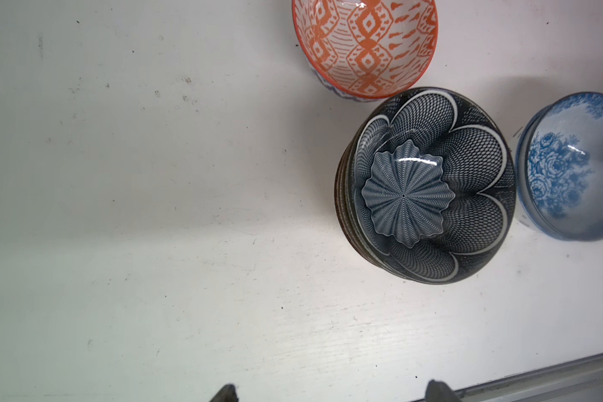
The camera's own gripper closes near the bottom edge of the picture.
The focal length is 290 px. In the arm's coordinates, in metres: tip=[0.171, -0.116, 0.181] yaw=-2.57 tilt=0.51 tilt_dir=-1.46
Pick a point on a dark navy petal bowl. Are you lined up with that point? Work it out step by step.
Dark navy petal bowl: at (424, 186)
Going straight down, the gripper lands at: (292, 291)
Error right in the image ≈ 0.095 m
Error up in the image ≈ 0.084 m
Image right, in the arm's axes = (cos(yaw), sin(yaw)) = (cos(-2.57), sin(-2.57)) = (-0.841, -0.541)
Image up, in the arm's axes = (-sin(yaw), cos(yaw)) = (0.541, -0.841)
Move = error right × image right + error up × image up = 0.095 × (-0.841, -0.541) + 0.084 × (0.541, -0.841) = (-0.034, -0.122) m
New position = tip + move = (0.171, -0.116) + (-0.034, -0.122) = (0.137, -0.238) m
Length of the move = √((-0.034)² + (-0.122)²) = 0.127 m
Lined up (within 0.02 m)? 0.127 ≥ 0.02, so no
